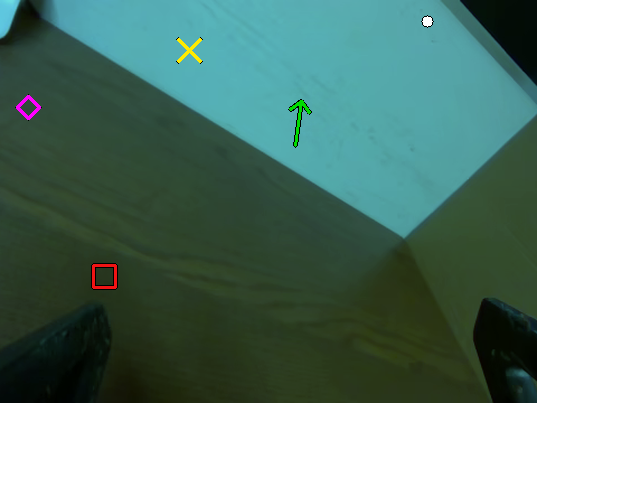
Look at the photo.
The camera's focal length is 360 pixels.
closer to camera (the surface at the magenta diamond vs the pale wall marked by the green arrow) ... the surface at the magenta diamond
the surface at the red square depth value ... 27.5cm
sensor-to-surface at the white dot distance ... 53.4cm
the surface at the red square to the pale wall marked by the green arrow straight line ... 42.2cm
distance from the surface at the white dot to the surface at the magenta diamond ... 53.6cm
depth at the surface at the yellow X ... 53.7cm
